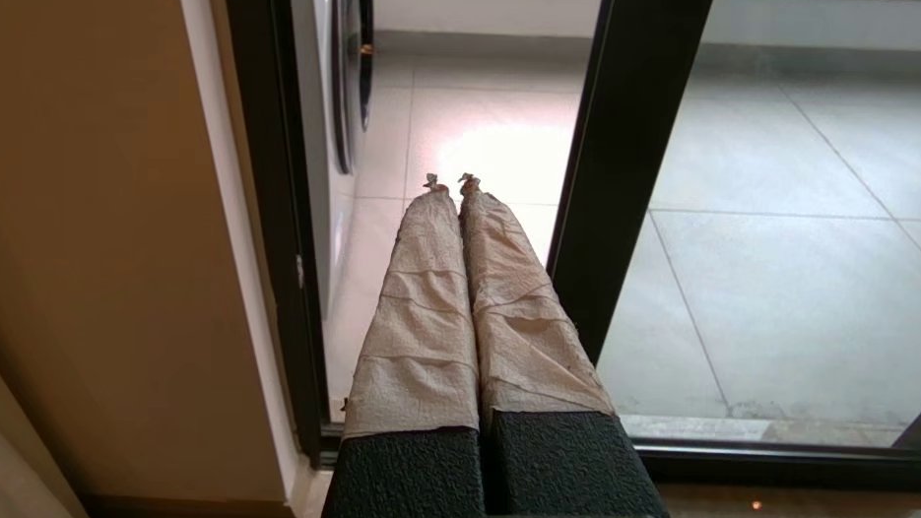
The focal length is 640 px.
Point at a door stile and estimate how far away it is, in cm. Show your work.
Position in the image: (636, 97)
Edges: (581, 94), (674, 123)
Size in pixels = √((674 − 581)² + (123 − 94)²) = 97 px
Physical size ≈ 8.6 cm
Depth = focal length × physical size / size in pixels = 640 × 8.6 / 97 = 56.7 cm
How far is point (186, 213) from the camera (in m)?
0.557
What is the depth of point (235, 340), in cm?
67.5
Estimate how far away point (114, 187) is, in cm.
53.8
